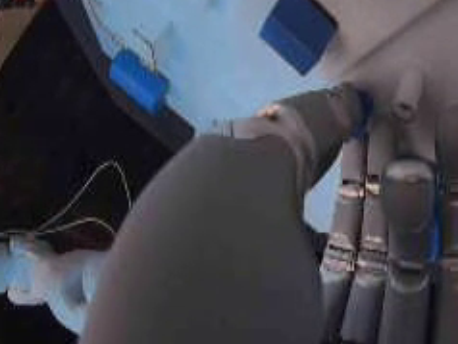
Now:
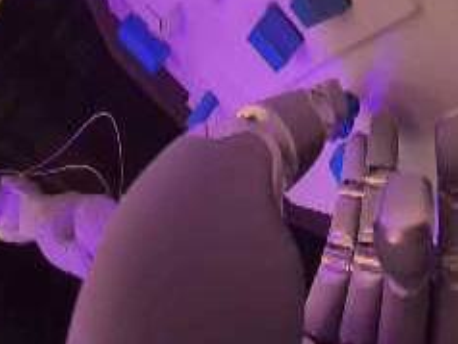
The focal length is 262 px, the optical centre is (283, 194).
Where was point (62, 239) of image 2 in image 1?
[72, 299]
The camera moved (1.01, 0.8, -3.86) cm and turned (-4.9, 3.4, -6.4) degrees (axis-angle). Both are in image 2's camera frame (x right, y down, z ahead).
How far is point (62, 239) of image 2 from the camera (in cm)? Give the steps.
Match in image 1: (72, 299)
Lens distortion: too large to triangulate
Depth ≈ 31.9 cm
